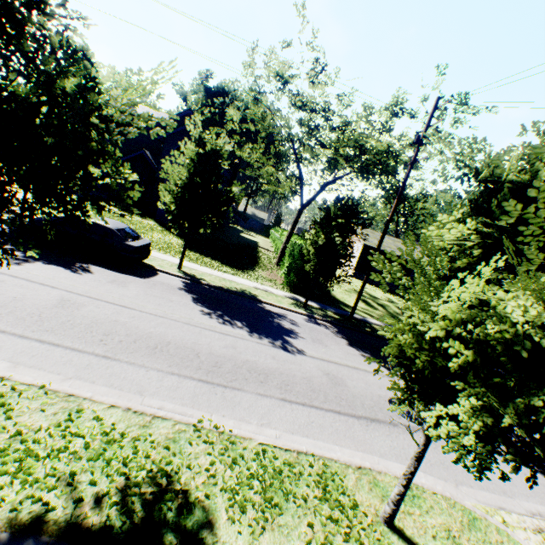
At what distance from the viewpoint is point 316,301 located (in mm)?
17375

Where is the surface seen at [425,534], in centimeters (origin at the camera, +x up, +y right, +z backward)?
(-410, 239, -427)

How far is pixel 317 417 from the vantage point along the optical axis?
637 centimetres

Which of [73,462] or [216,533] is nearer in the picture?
[216,533]

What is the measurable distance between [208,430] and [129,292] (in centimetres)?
666

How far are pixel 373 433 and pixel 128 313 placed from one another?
7402mm

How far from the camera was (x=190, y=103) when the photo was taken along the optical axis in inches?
2554

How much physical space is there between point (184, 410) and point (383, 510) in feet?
12.2

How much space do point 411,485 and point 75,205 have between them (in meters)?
7.47

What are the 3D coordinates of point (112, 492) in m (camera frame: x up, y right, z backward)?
(-2.77, -2.01, -3.43)

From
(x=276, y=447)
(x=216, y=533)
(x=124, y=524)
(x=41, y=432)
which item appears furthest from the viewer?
(x=276, y=447)

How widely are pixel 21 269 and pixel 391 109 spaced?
1896 cm

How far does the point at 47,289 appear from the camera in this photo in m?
7.99

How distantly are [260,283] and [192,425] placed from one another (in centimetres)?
1242

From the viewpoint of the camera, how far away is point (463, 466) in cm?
427

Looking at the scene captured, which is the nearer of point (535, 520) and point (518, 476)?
point (535, 520)

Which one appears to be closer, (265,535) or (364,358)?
(265,535)

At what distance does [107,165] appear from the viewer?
4879 mm

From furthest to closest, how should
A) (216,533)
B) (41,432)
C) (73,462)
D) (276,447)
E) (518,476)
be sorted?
(518,476) → (276,447) → (41,432) → (73,462) → (216,533)

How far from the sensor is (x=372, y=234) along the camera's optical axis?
35.5 m

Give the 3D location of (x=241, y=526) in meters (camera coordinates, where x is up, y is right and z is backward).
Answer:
(-3.30, -0.40, -3.53)

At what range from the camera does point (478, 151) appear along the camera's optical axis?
3.67 m

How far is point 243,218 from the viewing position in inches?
2520
